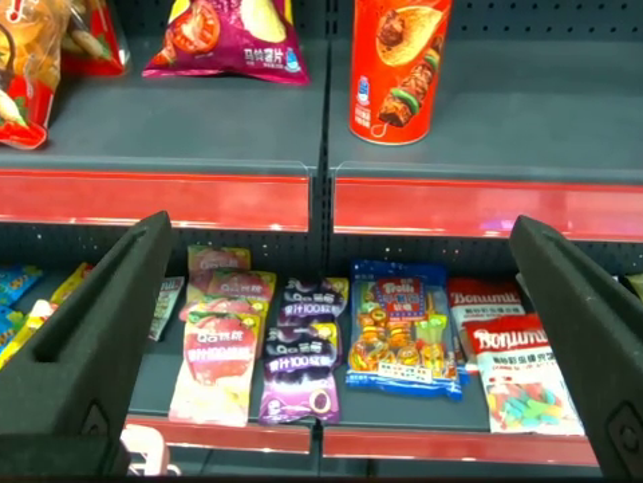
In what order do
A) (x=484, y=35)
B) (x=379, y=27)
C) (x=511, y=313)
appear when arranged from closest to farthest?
(x=379, y=27)
(x=484, y=35)
(x=511, y=313)

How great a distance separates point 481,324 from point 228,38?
1.727 feet

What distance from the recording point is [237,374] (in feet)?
2.00

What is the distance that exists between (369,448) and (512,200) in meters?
0.43

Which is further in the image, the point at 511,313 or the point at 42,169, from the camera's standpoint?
the point at 511,313

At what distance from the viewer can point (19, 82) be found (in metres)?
0.34

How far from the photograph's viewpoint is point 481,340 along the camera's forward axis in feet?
2.10

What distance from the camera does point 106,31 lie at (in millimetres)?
442

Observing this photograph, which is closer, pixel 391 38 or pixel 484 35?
pixel 391 38

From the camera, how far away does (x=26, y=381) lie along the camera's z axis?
0.230 ft

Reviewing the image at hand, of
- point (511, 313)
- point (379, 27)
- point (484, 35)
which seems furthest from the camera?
point (511, 313)

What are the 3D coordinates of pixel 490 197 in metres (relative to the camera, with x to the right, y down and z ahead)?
(0.118, -0.030, 0.302)

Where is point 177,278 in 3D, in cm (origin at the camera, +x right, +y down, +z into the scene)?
(-25.3, 6.6, 75.9)

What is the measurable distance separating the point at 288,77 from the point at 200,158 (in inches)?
6.21

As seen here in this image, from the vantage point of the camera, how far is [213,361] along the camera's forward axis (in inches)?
24.31

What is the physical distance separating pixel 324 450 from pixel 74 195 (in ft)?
1.49

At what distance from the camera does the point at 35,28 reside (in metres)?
0.36

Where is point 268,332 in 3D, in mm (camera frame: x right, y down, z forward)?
(-82, 143, 678)

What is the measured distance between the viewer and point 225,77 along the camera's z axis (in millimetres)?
440

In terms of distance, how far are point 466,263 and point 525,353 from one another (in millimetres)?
194

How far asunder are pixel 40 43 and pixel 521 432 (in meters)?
0.69

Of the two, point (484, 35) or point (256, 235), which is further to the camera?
point (256, 235)

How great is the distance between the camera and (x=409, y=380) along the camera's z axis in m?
0.60
